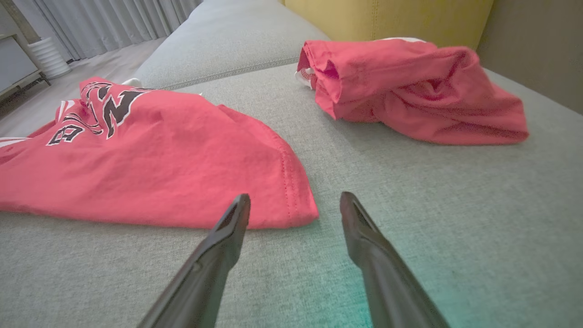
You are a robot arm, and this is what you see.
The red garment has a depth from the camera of 5.9 inches.
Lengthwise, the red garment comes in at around 8.0 inches.
